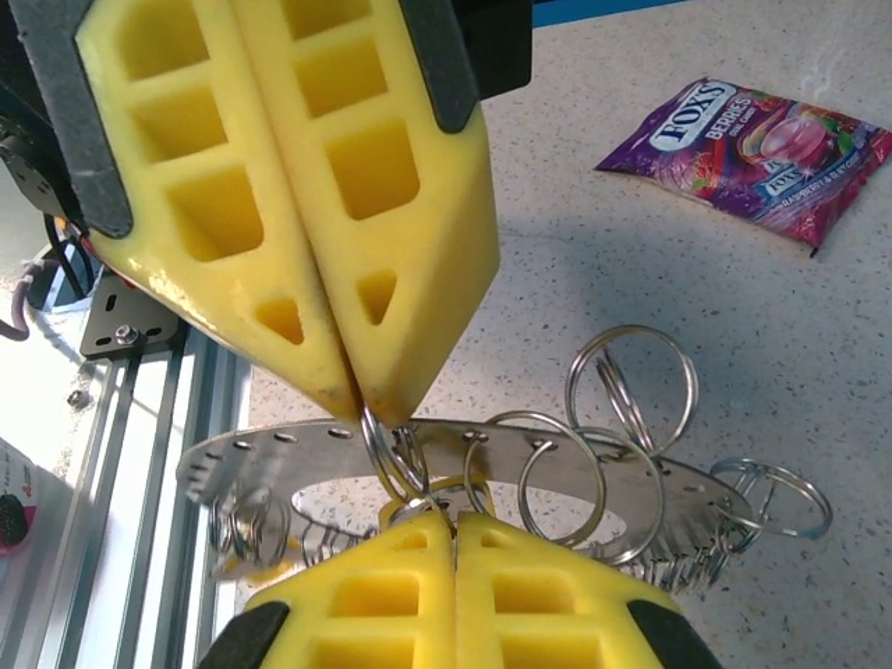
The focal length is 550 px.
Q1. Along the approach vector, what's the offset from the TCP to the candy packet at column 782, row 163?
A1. The remaining forward travel before the fingers are even with the candy packet at column 782, row 163 is 31.5 cm.

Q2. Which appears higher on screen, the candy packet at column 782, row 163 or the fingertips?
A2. The candy packet at column 782, row 163 is higher in the picture.

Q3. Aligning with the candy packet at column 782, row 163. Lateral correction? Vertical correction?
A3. Pointing the fingers straight at the candy packet at column 782, row 163 calls for a shift of 22.4 cm to the right and 1.7 cm up.

